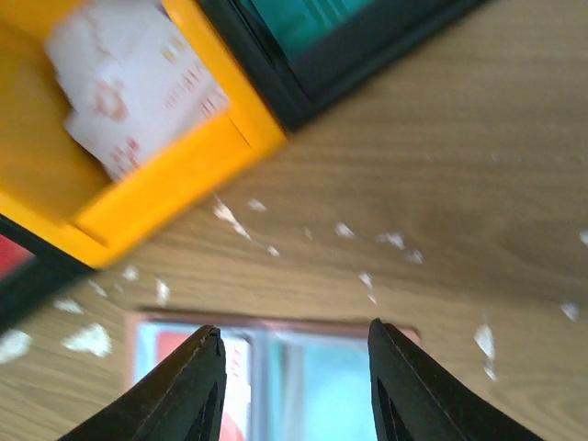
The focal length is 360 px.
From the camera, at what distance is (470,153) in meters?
0.167

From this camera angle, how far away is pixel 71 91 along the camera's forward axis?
0.215 meters

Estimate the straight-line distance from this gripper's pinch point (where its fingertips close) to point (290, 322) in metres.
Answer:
0.091

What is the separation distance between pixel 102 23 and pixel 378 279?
218 millimetres

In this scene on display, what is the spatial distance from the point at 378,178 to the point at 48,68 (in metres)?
0.218

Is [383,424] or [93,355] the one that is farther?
[93,355]

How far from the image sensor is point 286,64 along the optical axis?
148 millimetres

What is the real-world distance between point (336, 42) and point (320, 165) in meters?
0.059

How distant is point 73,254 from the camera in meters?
0.175

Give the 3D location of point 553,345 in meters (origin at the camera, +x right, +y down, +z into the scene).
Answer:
(0.110, 0.053, 0.152)

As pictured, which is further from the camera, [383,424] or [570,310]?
[570,310]

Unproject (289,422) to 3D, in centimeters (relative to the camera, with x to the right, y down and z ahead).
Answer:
(-0.3, 9.6, 17.1)

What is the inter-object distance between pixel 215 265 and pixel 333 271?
0.066 meters

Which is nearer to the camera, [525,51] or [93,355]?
[525,51]

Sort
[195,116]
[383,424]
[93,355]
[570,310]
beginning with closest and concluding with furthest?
1. [383,424]
2. [570,310]
3. [195,116]
4. [93,355]

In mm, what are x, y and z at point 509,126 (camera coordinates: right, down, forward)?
(98, -44, 164)

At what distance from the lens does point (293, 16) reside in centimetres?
17.4

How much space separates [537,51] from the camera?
16.3 centimetres

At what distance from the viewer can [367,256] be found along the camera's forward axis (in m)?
0.177

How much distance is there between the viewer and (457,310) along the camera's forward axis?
16.4cm

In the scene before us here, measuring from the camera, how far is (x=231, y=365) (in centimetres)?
17.8

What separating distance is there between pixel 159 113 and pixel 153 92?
0.039 ft

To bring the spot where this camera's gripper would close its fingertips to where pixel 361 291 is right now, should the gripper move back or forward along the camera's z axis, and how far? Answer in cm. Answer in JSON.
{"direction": "forward", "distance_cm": 8.1}

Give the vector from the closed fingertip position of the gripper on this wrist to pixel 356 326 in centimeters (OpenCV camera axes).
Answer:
(2.9, 1.8, 8.0)

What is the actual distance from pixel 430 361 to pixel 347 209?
0.115 metres

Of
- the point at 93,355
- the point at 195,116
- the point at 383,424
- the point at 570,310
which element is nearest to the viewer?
the point at 383,424

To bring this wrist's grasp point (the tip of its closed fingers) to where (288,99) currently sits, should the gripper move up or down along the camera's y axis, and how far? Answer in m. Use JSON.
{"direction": "up", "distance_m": 0.085}
